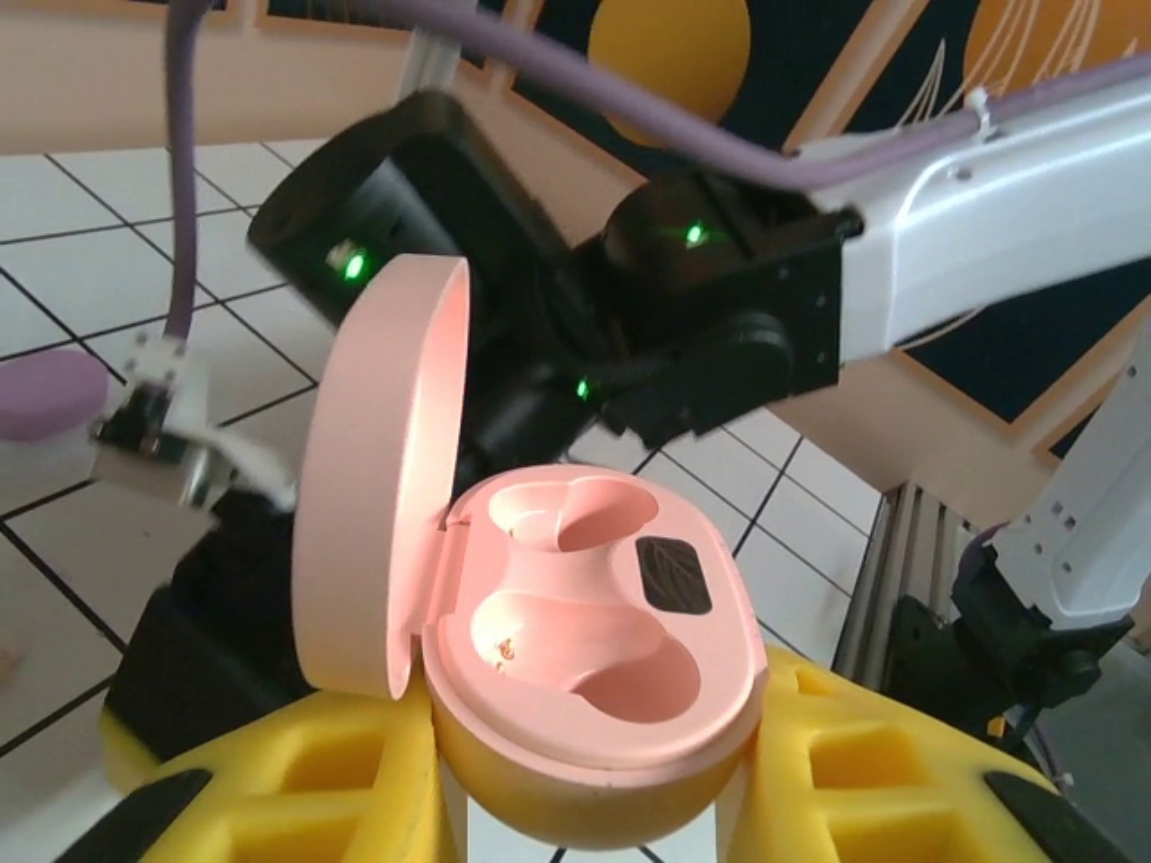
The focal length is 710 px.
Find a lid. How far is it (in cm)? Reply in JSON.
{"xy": [378, 475], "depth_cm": 6.6}
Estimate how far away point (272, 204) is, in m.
0.200
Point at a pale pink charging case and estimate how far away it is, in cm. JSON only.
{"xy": [572, 606], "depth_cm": 8.4}
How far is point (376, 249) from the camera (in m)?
0.183
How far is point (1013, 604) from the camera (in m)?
0.437
